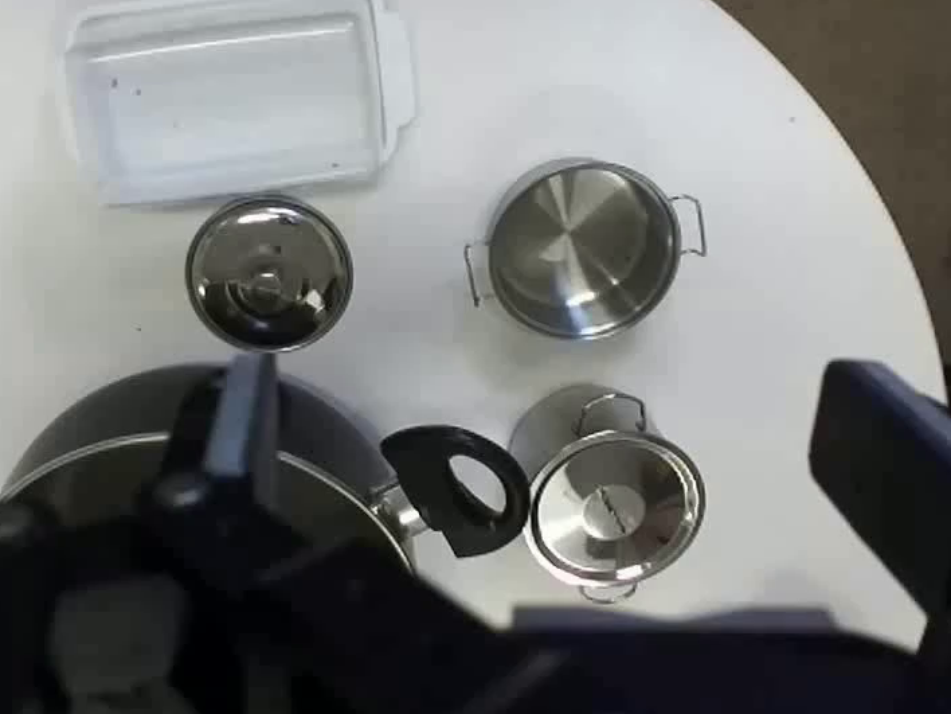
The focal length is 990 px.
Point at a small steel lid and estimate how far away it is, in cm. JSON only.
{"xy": [269, 274], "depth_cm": 55.0}
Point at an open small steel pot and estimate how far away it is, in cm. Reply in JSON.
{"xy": [583, 250], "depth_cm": 53.8}
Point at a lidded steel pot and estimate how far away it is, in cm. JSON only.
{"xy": [617, 507], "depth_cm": 54.1}
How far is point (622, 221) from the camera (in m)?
0.530
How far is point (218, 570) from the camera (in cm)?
10.2
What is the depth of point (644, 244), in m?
0.533
